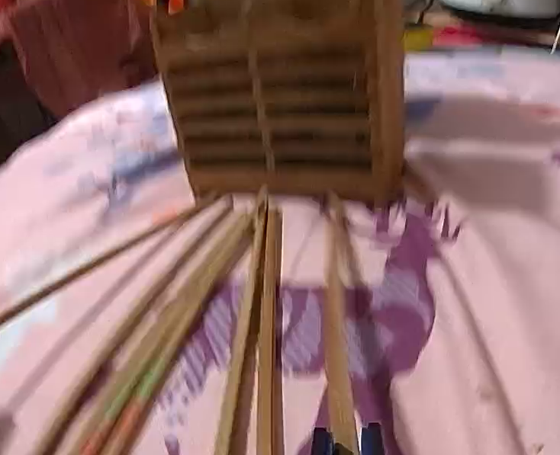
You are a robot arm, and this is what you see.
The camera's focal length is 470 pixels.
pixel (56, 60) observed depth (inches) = 64
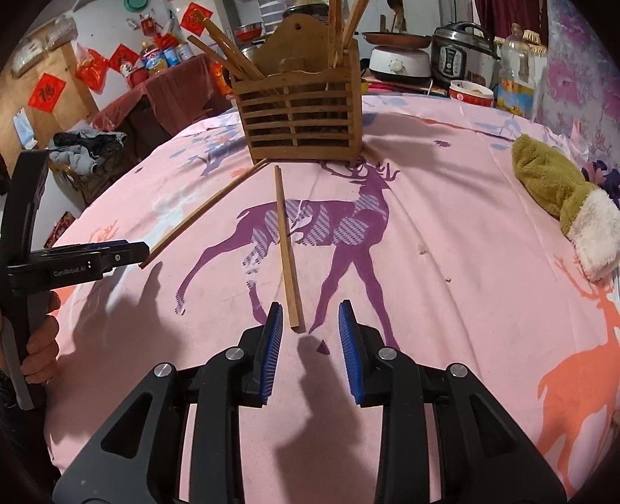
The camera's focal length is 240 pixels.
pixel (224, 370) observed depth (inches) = 3
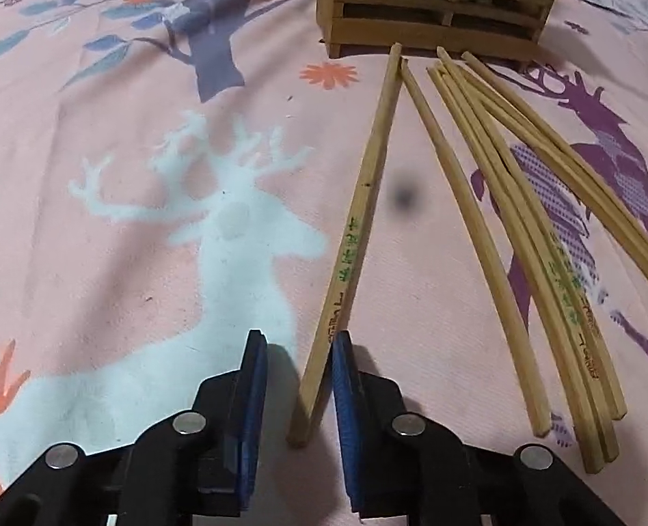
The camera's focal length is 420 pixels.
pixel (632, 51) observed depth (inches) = 12
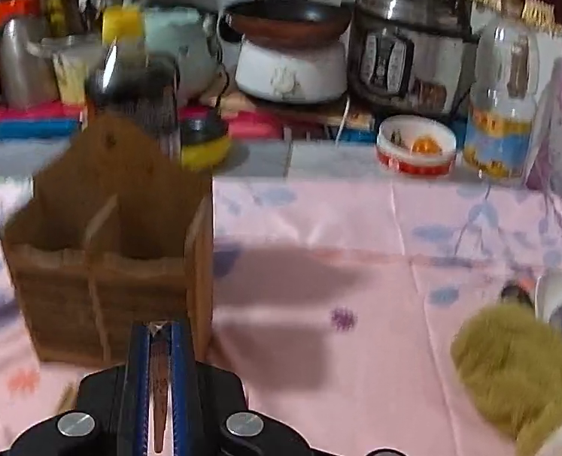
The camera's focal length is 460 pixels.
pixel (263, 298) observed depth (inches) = 17
